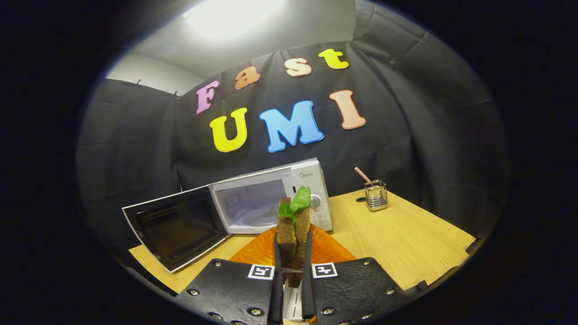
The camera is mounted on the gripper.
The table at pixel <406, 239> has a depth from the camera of 22.6 centimetres.
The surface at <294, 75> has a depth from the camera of 81.1 centimetres.
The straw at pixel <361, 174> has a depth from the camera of 53.1 centimetres.
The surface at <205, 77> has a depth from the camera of 164.2 centimetres.
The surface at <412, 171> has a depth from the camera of 63.0 centimetres.
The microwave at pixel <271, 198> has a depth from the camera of 68.0 centimetres.
